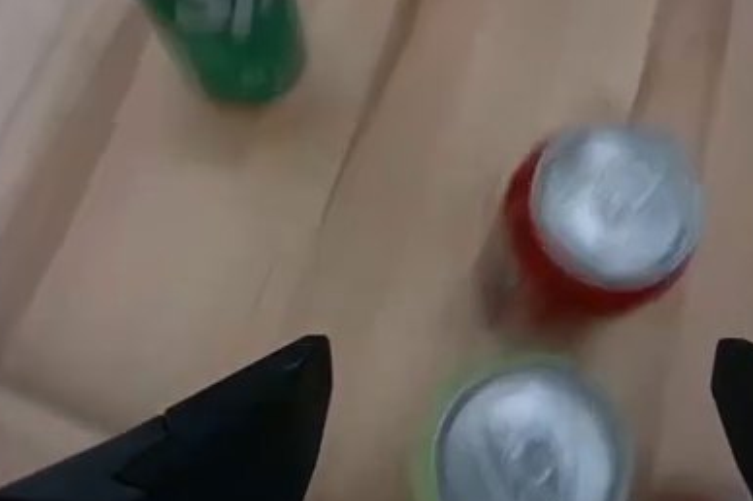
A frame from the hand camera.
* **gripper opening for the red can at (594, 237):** 6 centimetres
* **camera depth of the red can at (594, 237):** 19 centimetres
